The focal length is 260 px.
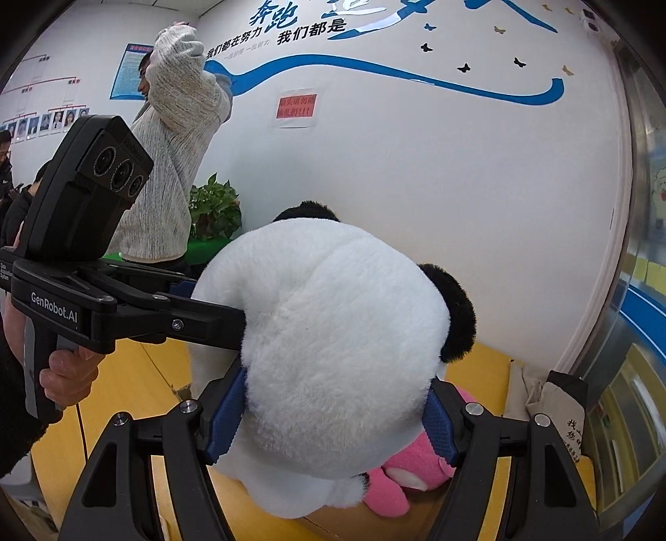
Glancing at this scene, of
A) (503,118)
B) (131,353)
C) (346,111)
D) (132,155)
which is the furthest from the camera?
(346,111)

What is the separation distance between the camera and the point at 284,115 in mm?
966

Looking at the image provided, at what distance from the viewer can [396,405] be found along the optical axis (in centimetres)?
8.2

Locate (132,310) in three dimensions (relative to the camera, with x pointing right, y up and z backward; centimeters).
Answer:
(-6.8, -0.9, -6.8)

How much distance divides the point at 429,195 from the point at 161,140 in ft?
2.65

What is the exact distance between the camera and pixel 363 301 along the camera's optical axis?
8.8 centimetres

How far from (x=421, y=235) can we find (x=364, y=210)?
0.744ft

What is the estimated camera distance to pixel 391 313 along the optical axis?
8.9cm

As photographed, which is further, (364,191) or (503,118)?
(364,191)

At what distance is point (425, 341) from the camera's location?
0.292 ft

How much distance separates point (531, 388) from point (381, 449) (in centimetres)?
70.6

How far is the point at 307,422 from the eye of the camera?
0.266 ft

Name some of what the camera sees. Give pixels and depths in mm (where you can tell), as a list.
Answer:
- pink plush [410, 470]: 280 mm
- beige bag [549, 399]
- potted plant [214, 212]: 1123 mm
- grey sweater [175, 166]

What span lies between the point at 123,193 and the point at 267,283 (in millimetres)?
130

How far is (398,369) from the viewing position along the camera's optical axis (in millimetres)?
84

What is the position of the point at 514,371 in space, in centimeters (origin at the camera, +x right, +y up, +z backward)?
(56.7, -26.5, -59.1)

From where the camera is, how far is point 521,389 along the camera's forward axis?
50.4cm

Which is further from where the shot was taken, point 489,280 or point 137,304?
point 489,280
